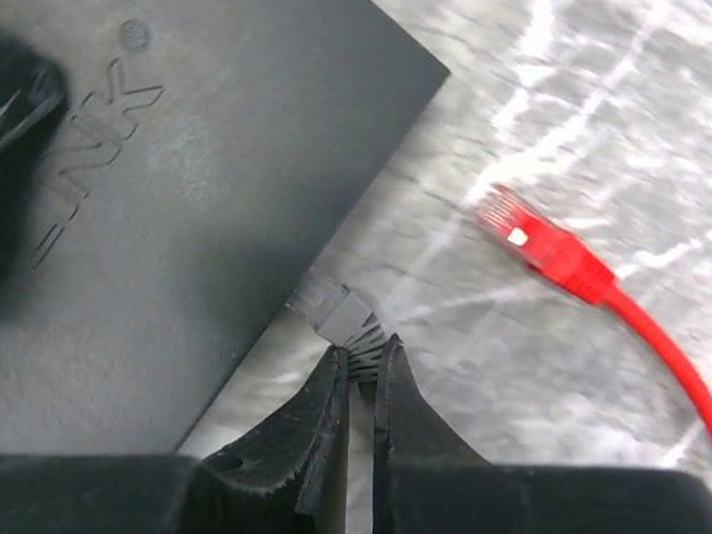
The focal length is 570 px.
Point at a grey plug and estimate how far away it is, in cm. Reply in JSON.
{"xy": [343, 317], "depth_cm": 13.4}
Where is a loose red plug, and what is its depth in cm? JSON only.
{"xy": [535, 243], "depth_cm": 14.6}
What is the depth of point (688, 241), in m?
0.169
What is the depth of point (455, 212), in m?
0.153
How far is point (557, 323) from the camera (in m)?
0.163
